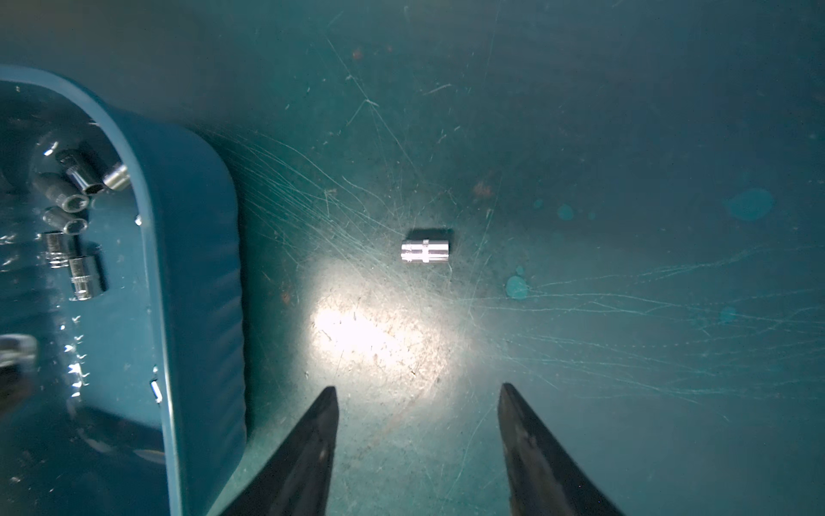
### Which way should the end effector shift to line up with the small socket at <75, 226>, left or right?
Left.

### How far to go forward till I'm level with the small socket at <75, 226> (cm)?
10.9 cm.

